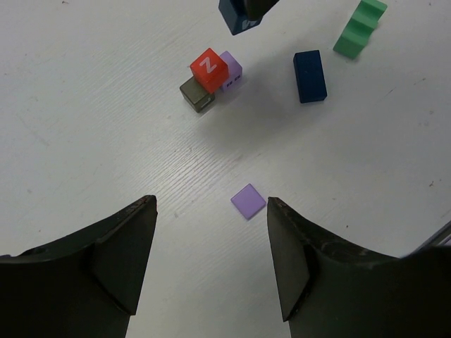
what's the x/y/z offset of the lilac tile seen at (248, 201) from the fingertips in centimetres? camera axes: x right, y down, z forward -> 3.8, 1.7, 17.2
